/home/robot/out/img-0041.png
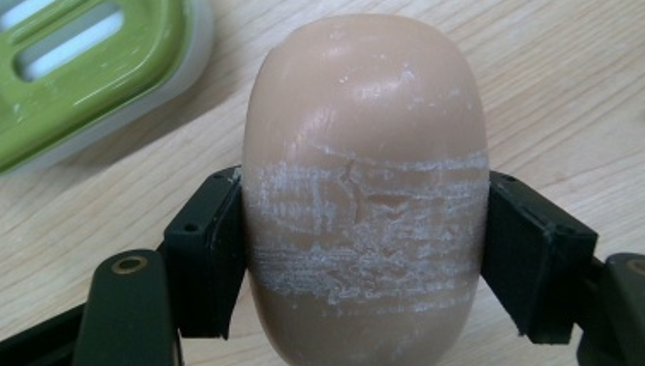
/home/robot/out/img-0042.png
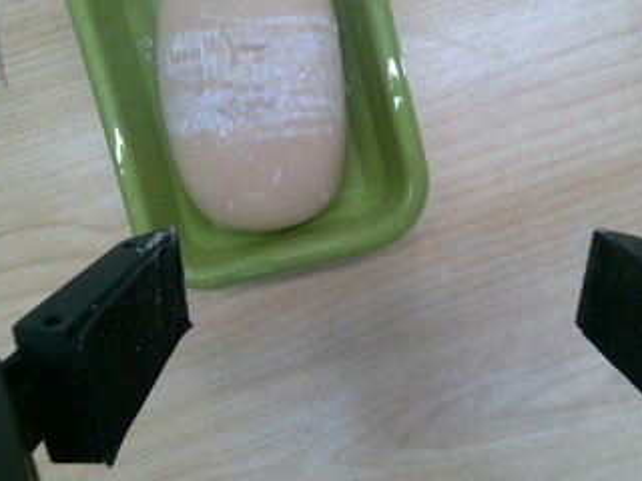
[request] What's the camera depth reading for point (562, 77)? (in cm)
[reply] 15.5cm
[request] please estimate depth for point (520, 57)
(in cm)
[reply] 15.5cm
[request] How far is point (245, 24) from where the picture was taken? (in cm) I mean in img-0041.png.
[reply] 12.6cm
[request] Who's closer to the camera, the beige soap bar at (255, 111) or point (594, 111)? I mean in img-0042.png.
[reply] The beige soap bar at (255, 111)
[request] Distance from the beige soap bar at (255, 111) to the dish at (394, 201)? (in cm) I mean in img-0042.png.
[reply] 4.9cm
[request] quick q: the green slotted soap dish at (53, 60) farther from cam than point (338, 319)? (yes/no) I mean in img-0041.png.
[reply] Yes
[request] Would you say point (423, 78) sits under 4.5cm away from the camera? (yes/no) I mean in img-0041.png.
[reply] No
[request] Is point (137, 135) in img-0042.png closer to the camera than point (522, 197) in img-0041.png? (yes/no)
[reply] No
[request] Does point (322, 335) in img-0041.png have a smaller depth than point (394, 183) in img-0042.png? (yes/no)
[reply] Yes
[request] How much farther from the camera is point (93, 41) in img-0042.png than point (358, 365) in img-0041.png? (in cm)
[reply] 5.1cm
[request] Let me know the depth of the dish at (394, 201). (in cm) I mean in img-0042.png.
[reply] 13.2cm
